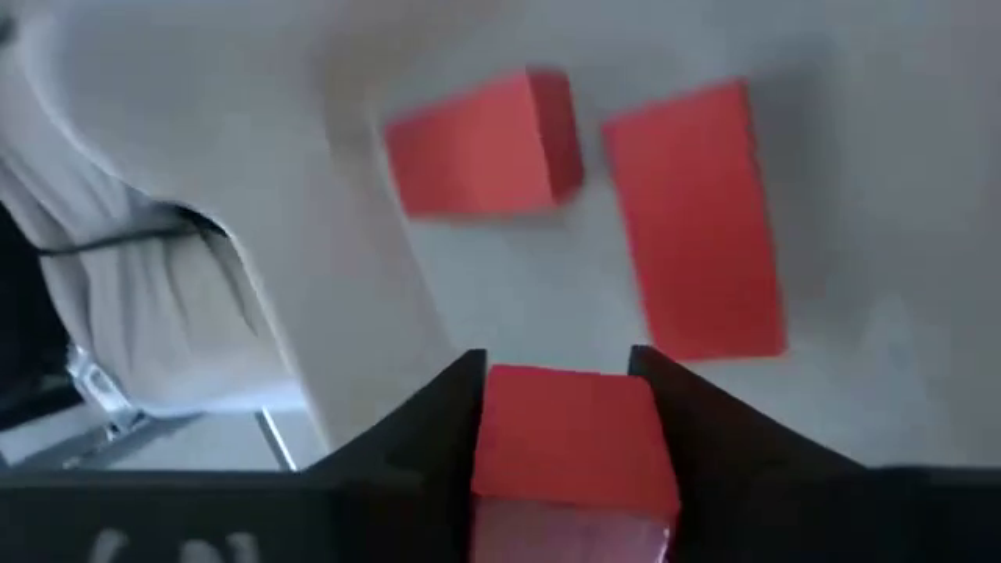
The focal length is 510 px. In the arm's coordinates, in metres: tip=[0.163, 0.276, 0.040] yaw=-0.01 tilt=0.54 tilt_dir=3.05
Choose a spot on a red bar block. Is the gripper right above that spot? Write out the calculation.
Red bar block: at (679, 143)
Spot straight below the gripper: (624, 308)
Gap right in the picture ≈ 0.013 m
Gap up in the picture ≈ 0.047 m
Picture right, in the arm's axes = (cos(yaw), sin(yaw)) = (cos(-0.01), sin(-0.01)) = (1.000, -0.010)
Picture up, in the arm's axes = (-sin(yaw), cos(yaw)) = (0.010, 1.000)
Move = gap right · picture right + gap up · picture up = 0.013 · (1.000, -0.010) + 0.047 · (0.010, 1.000) = (0.013, 0.047) m
New position = tip + move = (0.163, 0.276) + (0.013, 0.047) = (0.176, 0.323) m
Distance to move = √(0.013² + 0.047²) = 0.049 m
Lined up (within 0.02 m)? 0.049 ≥ 0.02, so no
